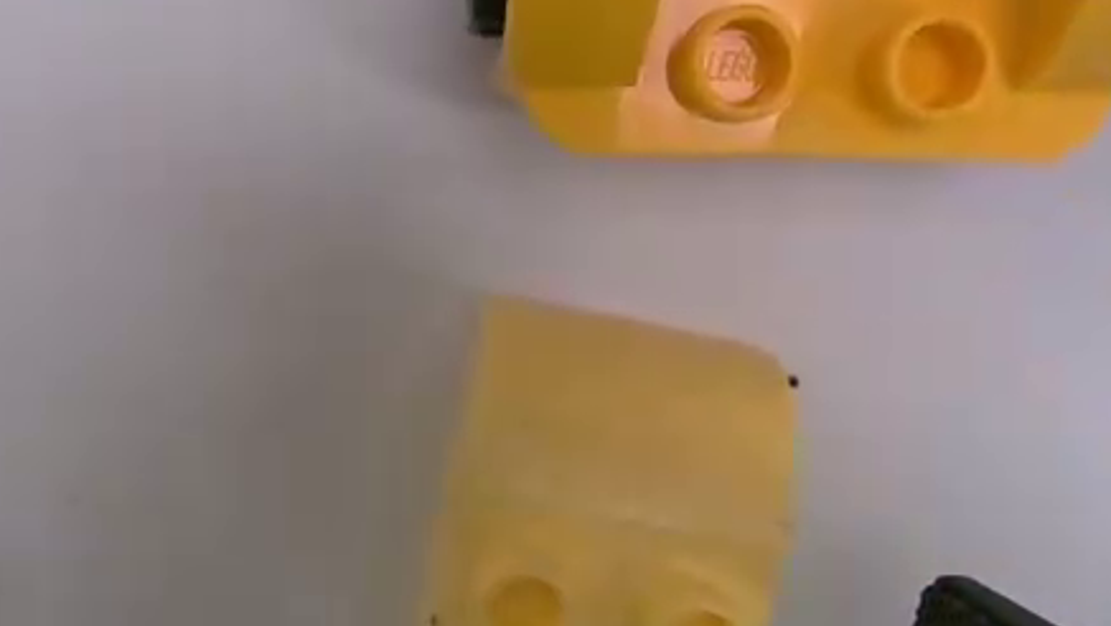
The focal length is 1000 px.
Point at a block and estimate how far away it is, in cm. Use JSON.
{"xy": [613, 530], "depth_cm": 8.8}
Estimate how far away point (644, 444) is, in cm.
8.9
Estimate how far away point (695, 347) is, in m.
0.10
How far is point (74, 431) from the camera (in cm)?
11.0
